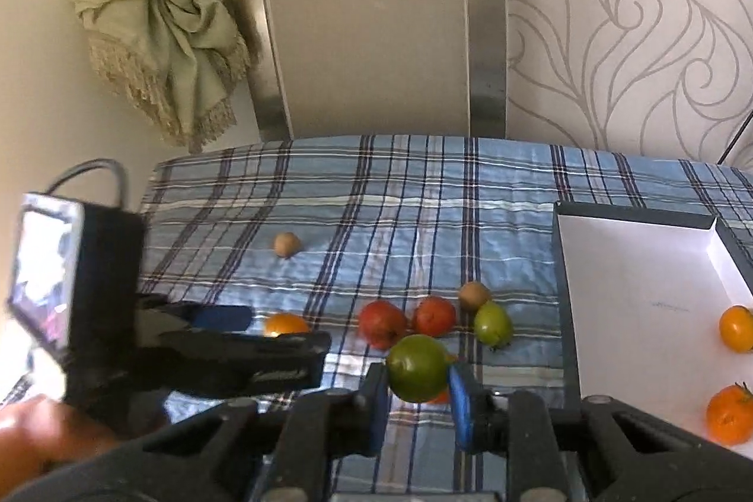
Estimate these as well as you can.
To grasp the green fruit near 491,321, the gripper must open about 1 inch.
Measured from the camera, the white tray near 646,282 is 14 inches away.
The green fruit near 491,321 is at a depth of 12 inches.
